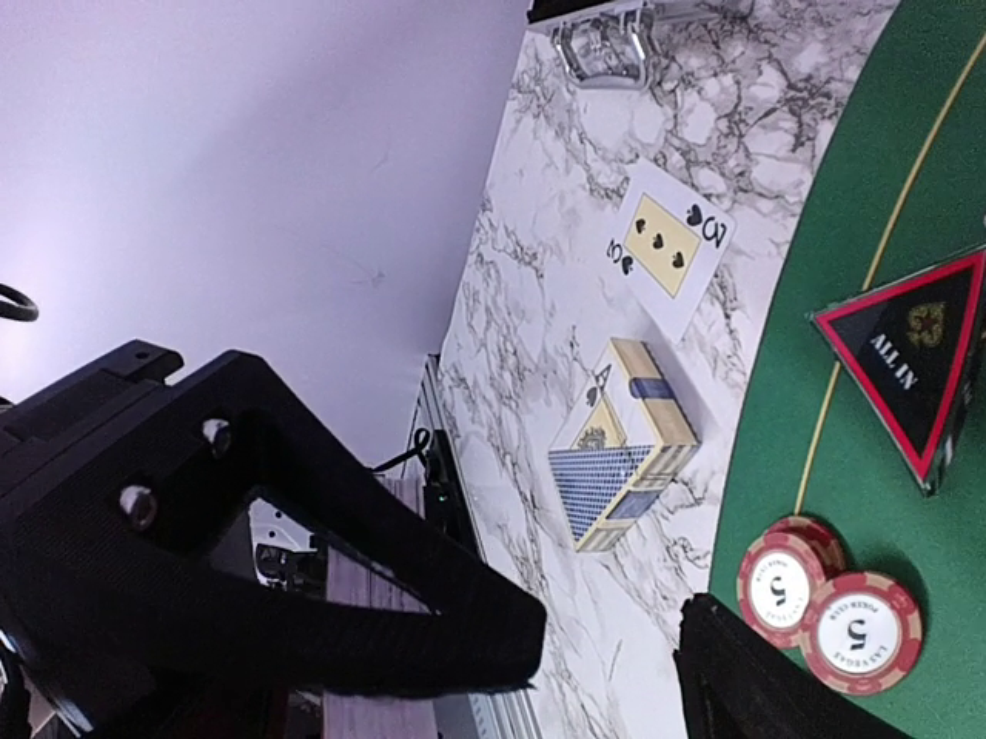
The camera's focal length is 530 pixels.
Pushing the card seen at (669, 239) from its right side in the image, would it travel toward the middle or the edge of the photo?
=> the middle
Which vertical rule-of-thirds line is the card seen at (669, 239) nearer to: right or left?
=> right
